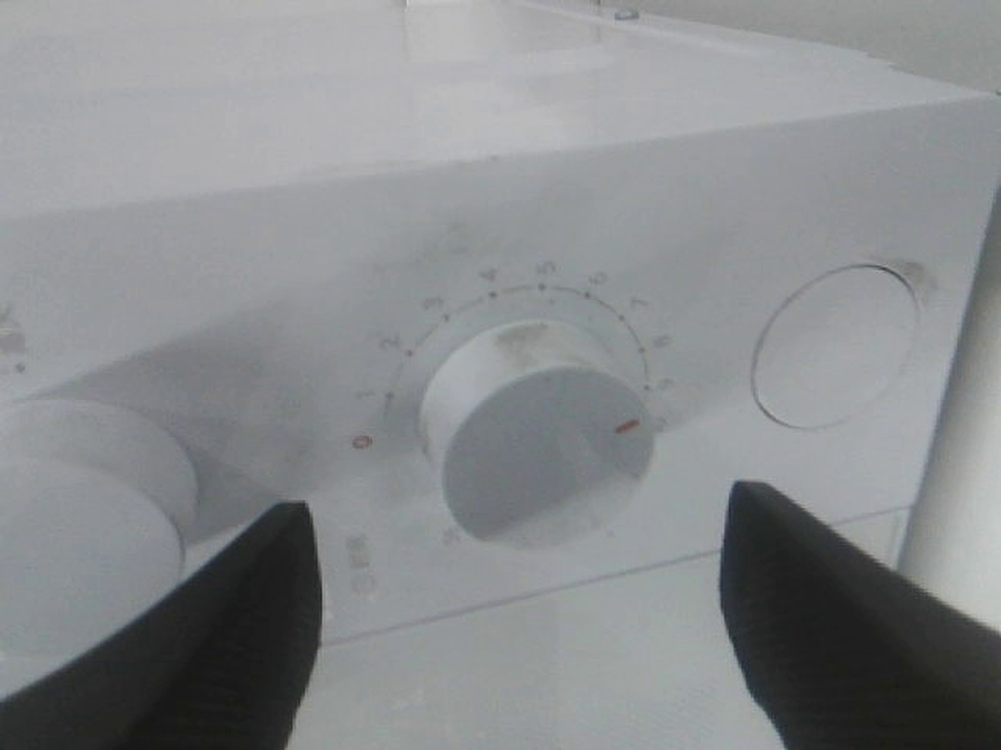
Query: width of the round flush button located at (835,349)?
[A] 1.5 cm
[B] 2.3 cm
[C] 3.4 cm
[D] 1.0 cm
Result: [C]
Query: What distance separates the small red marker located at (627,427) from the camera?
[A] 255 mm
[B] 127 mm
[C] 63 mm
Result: [B]
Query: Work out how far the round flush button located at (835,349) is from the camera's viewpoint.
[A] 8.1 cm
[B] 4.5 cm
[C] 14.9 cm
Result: [C]
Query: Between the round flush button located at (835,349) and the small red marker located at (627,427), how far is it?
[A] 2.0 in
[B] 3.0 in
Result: [A]
